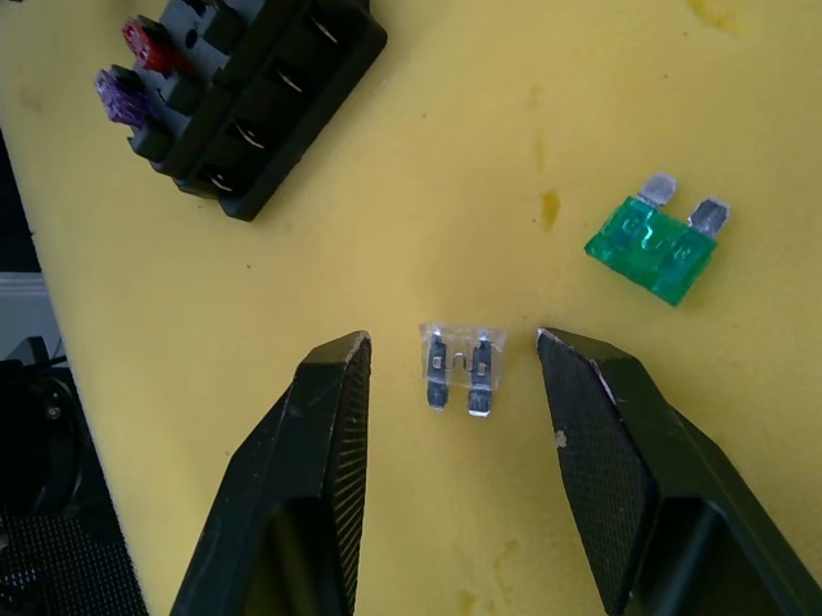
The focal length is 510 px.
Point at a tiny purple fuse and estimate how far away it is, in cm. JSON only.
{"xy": [126, 105], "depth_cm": 12.6}
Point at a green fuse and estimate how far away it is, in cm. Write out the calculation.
Pixel: (658, 250)
Endpoints: (620, 208), (710, 261)
Apparent span = sqrt((710 - 620)^2 + (261 - 208)^2) = 104 px
Actual span: about 1.7 cm
Depth = focal length * actual span / apparent span = 510 * 1.7 / 104 = 8.3 cm
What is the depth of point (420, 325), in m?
0.112
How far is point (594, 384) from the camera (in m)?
0.073
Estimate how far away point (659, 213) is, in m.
0.087
